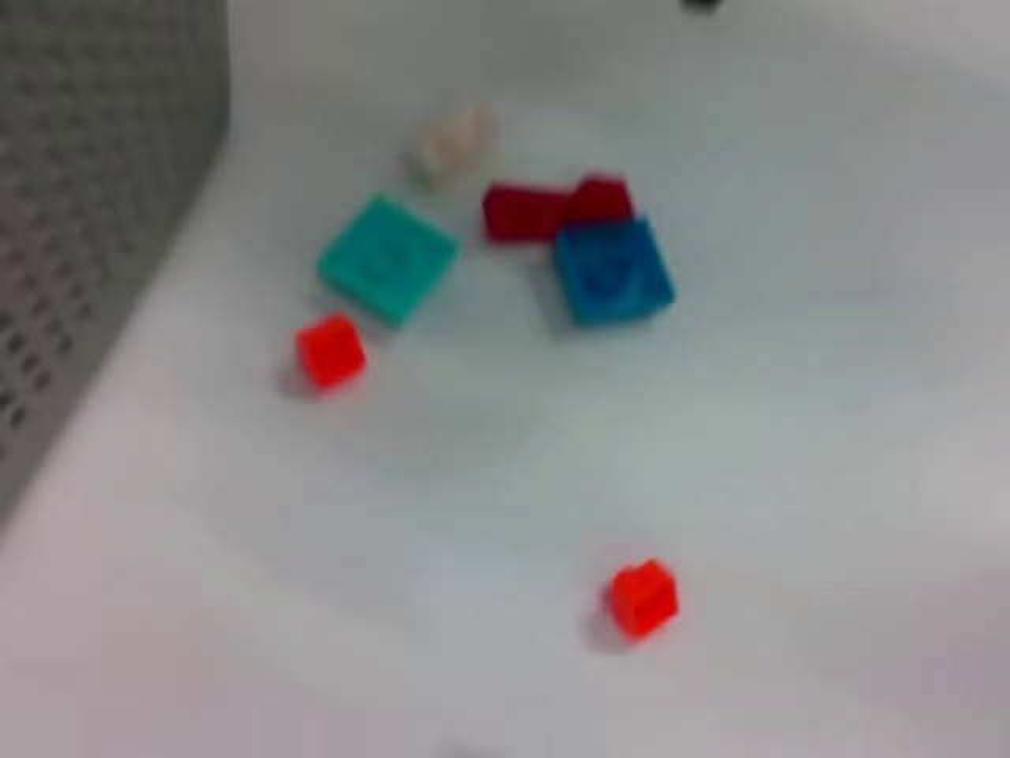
Prompt: Determine the physical width of the teal block seen at (384, 259). (Unit: cm) Round it.
Response: 3 centimetres

Prompt: what is distance of the teal block seen at (384, 259) to the camera
(Unit: cm) Round it.
Response: 30 centimetres

